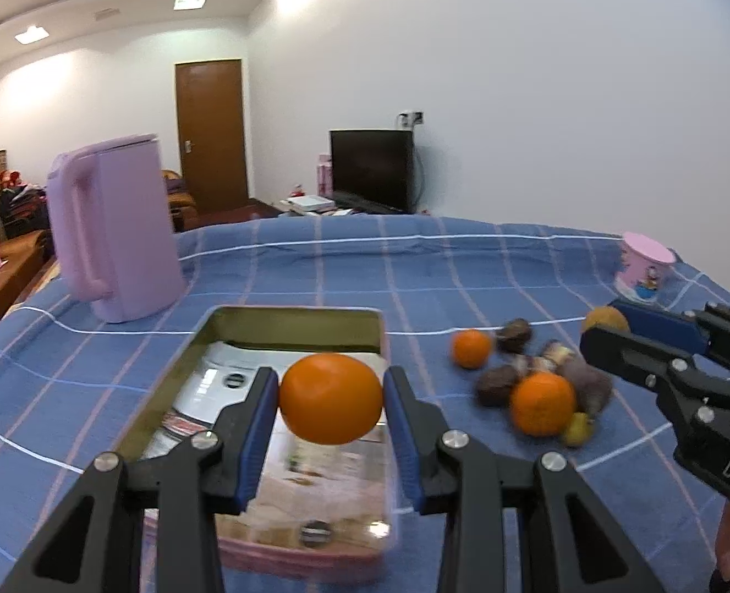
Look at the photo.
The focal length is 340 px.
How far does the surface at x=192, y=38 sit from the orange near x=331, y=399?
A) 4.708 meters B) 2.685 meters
A
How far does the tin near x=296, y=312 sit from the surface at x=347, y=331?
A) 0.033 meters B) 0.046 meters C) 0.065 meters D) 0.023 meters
B
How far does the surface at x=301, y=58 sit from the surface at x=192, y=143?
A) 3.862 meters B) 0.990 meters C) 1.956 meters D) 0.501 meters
C
